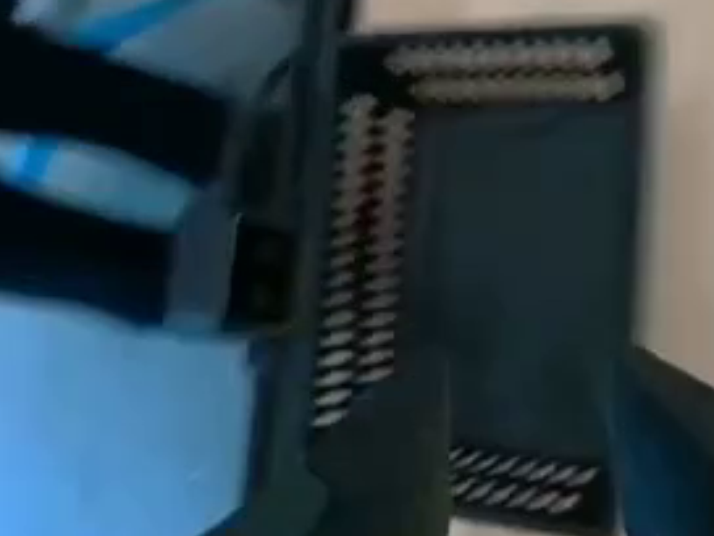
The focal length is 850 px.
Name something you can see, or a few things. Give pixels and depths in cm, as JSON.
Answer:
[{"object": "black basket", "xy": [497, 271], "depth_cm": 32.0}]

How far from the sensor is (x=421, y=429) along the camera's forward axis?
0.257 ft

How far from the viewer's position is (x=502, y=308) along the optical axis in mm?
317

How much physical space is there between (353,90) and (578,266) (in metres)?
0.104

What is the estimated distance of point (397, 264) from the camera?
1.079 feet

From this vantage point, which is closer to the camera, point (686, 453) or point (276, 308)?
point (686, 453)

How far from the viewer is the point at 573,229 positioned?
0.304 metres

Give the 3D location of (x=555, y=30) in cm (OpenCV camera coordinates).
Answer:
(6.3, -7.6, 26.2)

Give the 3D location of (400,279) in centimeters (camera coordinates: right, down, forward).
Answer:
(1.8, 0.4, 33.0)

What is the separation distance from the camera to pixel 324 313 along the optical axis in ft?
1.005

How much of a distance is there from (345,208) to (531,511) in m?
0.124

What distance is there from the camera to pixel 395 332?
12.99 inches

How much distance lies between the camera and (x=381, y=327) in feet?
1.065

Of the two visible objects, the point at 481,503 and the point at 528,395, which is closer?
the point at 481,503

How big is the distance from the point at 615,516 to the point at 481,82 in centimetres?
15.2

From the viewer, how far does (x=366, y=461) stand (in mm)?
72

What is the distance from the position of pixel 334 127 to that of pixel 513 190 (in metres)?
0.071

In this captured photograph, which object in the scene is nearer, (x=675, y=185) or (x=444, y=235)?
(x=675, y=185)
